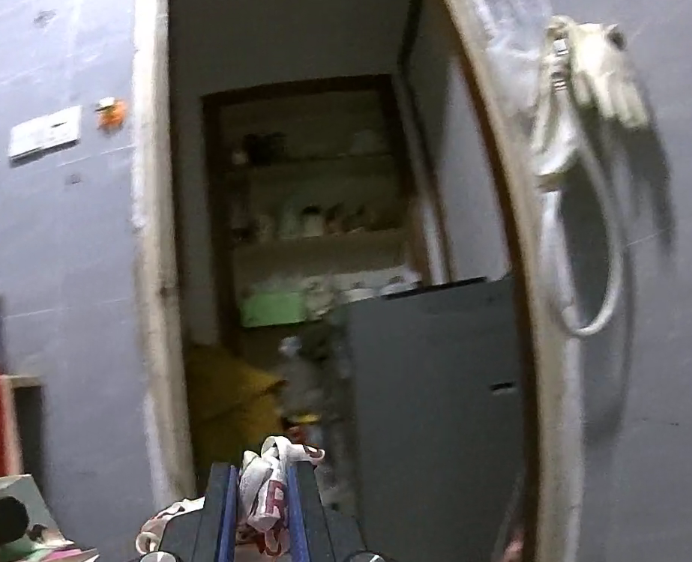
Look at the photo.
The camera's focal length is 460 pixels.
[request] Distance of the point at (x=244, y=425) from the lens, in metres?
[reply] around 1.580 metres
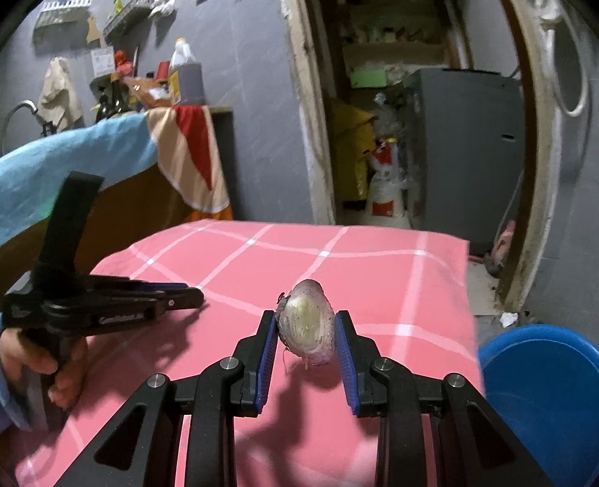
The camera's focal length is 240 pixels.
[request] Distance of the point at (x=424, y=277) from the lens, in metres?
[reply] around 0.183 metres
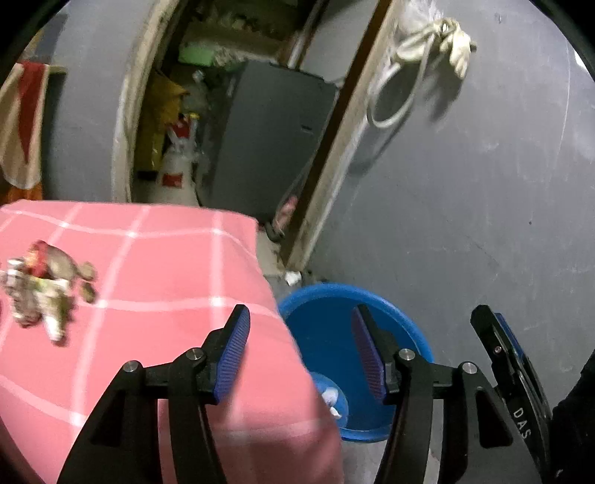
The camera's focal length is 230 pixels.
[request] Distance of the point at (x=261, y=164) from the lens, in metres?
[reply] around 1.028 metres
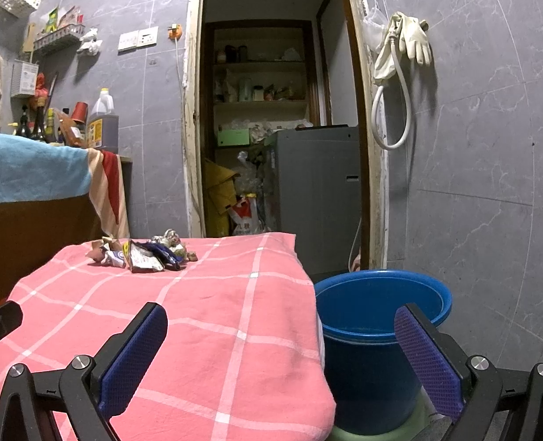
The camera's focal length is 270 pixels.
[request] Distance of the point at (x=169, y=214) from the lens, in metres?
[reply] around 0.944 metres
